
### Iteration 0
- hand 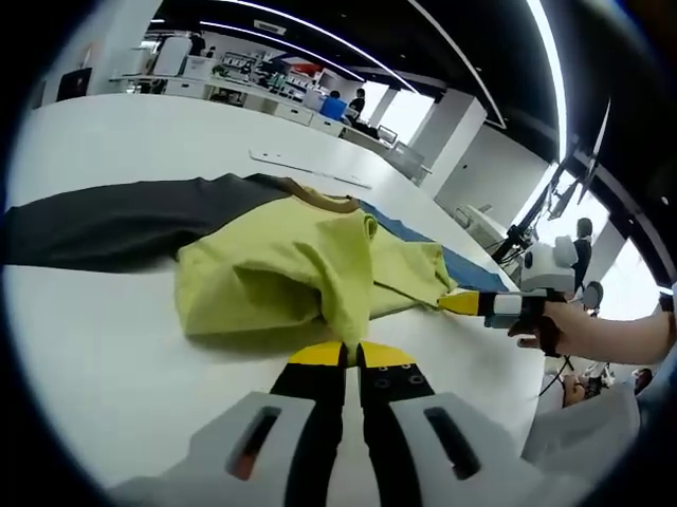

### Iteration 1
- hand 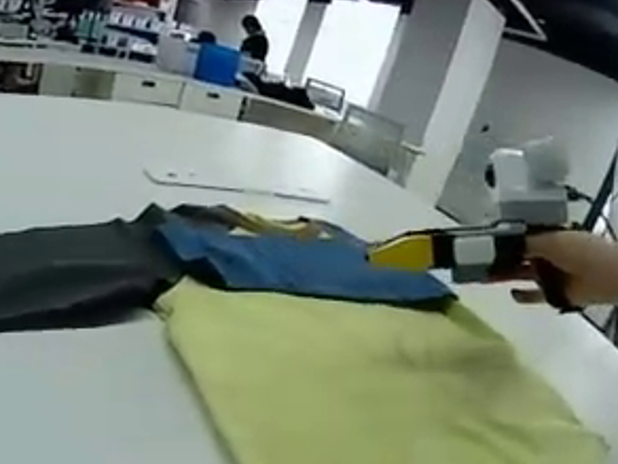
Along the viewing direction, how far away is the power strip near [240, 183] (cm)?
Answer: 63.1 centimetres.
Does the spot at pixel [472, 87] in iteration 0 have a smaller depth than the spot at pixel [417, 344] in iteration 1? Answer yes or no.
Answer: No.
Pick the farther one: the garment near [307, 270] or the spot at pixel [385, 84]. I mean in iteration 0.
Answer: The spot at pixel [385, 84].
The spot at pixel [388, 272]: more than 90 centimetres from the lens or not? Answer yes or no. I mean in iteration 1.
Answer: No.
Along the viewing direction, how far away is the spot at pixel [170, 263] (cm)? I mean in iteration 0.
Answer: 12.8 centimetres.
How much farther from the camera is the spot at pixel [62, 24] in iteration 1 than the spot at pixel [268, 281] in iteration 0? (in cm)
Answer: 473.3 centimetres.
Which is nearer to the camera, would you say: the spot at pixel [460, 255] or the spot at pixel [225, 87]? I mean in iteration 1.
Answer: The spot at pixel [460, 255].
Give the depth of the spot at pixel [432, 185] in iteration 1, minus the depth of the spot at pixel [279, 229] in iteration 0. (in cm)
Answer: 450.1 centimetres.
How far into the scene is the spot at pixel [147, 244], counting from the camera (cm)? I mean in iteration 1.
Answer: 35.8 centimetres.
